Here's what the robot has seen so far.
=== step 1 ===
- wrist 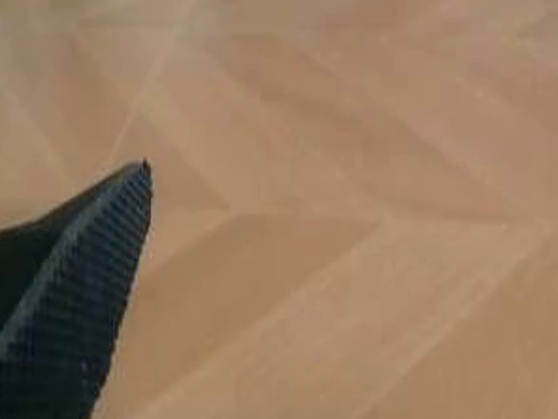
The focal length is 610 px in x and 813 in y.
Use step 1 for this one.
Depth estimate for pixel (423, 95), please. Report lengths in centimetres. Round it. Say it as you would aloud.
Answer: Ninety-four centimetres.
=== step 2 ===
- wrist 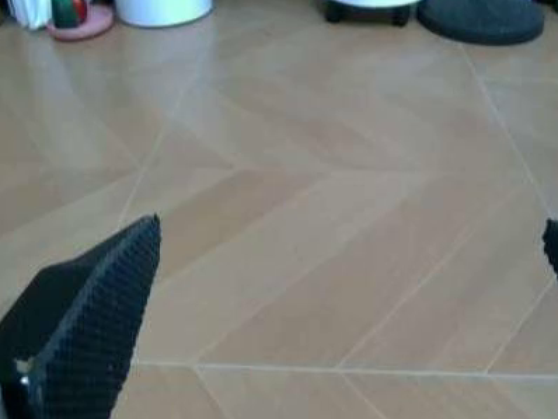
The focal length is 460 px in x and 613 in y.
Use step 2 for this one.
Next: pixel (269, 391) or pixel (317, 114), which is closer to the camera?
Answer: Pixel (269, 391).
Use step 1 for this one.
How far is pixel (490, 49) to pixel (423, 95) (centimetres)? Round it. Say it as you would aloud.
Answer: Seventeen centimetres.
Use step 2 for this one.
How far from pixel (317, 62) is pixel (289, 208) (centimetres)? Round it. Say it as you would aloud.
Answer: Fifty-seven centimetres.
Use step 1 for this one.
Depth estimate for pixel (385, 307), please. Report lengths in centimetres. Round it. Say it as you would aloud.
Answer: Sixty-seven centimetres.
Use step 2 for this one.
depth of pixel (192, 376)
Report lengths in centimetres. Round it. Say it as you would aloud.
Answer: Sixty-one centimetres.
